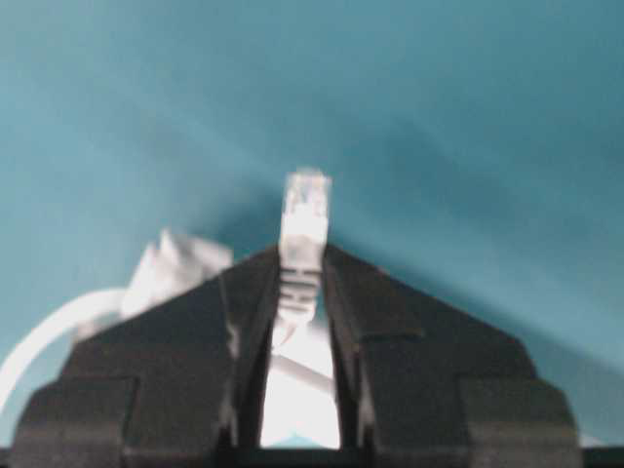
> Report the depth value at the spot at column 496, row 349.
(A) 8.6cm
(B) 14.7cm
A
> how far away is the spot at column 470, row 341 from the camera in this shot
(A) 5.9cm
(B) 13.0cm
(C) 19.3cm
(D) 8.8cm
D
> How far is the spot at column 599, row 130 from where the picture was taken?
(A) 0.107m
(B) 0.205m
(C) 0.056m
B
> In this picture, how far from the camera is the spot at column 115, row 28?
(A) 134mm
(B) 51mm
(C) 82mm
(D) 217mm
D
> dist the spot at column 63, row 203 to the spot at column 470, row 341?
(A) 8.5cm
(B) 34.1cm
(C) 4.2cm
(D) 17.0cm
D
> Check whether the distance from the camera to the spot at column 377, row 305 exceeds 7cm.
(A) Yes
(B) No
A
